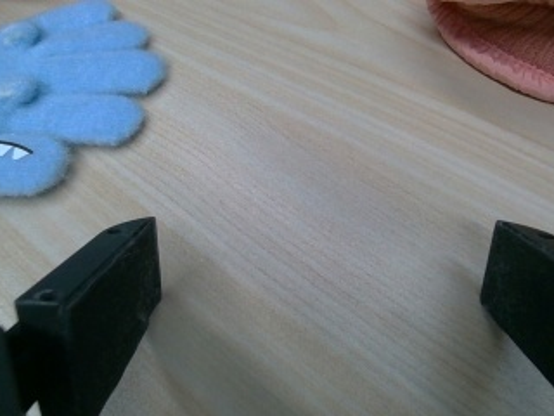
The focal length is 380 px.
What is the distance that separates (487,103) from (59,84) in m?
0.15

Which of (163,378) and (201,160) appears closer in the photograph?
(163,378)

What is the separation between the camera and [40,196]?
11.7 cm

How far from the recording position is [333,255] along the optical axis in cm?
10.6

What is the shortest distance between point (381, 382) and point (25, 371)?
0.07 meters

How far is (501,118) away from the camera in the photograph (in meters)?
0.13

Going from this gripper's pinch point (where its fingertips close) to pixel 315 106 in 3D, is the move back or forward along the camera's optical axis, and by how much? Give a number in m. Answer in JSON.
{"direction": "forward", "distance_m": 0.020}

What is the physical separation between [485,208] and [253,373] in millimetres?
82

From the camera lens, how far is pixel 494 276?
0.272ft

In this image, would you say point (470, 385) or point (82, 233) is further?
point (82, 233)

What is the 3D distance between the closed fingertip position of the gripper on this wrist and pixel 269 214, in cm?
1.4

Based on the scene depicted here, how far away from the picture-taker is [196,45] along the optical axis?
148mm

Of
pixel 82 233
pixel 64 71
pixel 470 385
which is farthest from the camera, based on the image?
pixel 64 71

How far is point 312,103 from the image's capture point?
13.3 centimetres

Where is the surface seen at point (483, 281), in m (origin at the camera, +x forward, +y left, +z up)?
(0.096, -0.054, -0.019)

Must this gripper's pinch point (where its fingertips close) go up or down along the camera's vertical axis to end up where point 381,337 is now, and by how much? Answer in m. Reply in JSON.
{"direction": "down", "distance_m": 0.027}

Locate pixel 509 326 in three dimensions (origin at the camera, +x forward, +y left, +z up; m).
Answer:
(0.079, -0.050, -0.025)

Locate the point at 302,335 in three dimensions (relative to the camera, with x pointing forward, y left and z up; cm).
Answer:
(9.6, -0.6, -3.3)

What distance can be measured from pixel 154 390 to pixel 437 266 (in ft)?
0.26

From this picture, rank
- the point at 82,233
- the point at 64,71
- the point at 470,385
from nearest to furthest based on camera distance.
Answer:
1. the point at 470,385
2. the point at 82,233
3. the point at 64,71

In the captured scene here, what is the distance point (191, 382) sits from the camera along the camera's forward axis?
0.09 meters

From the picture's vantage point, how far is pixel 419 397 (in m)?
0.09

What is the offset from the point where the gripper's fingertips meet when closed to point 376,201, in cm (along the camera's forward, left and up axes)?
(0.2, -2.0, 0.8)

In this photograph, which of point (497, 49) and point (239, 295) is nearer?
point (239, 295)

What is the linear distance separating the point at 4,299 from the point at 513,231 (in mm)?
126

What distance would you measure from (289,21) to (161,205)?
0.09 metres

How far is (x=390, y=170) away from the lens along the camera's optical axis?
0.391 feet
